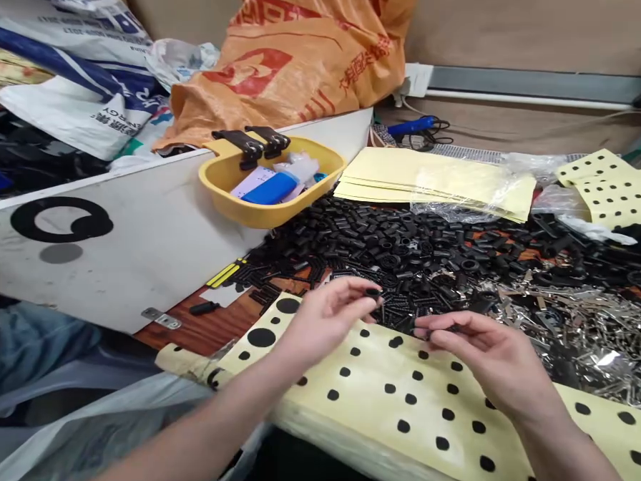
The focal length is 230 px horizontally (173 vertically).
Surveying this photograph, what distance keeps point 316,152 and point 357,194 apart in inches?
9.07

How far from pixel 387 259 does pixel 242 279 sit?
0.262 m

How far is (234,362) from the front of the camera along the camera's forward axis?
1.002 feet

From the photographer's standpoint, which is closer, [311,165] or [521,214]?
[311,165]

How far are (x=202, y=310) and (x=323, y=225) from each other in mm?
301

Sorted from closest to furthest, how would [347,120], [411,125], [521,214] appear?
[521,214] → [347,120] → [411,125]

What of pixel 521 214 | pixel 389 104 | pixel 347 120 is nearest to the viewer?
pixel 521 214

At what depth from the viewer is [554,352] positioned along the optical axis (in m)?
0.260

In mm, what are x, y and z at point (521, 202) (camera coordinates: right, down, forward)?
(455, -115, 453)

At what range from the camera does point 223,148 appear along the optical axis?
0.311m

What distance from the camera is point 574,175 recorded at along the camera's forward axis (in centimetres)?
50.5

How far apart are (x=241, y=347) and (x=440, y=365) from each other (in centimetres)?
26.4

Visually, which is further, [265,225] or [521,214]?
[521,214]

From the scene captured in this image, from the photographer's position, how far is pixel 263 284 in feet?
1.357

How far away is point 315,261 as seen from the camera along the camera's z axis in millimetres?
451

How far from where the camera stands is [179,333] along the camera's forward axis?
0.359m

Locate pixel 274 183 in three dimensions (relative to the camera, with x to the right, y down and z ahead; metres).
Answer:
(-0.055, -0.093, 0.294)

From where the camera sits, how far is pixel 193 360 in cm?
31.4

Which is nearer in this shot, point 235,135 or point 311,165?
point 235,135

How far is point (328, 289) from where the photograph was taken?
230mm

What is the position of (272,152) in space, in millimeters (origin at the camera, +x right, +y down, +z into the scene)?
(-72, -184, 373)

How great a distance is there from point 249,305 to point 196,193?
0.233 m

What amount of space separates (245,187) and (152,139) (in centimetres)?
54.3
